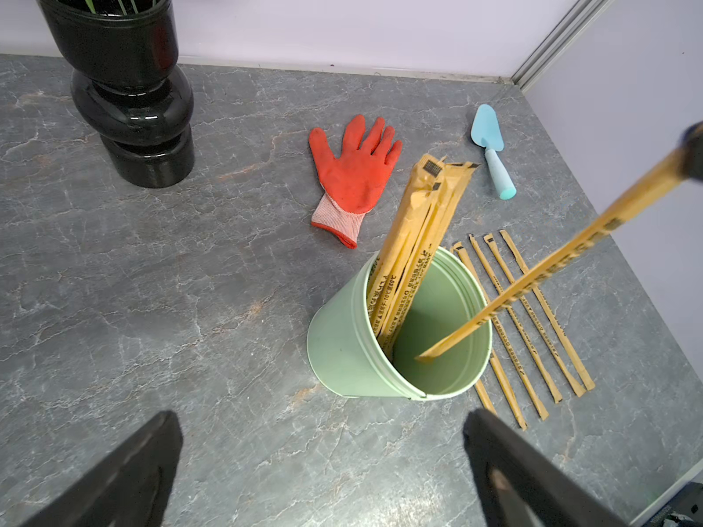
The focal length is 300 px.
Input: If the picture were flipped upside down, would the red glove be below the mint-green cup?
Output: yes
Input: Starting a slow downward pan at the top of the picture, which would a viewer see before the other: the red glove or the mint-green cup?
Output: the red glove
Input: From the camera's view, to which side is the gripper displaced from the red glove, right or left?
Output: left
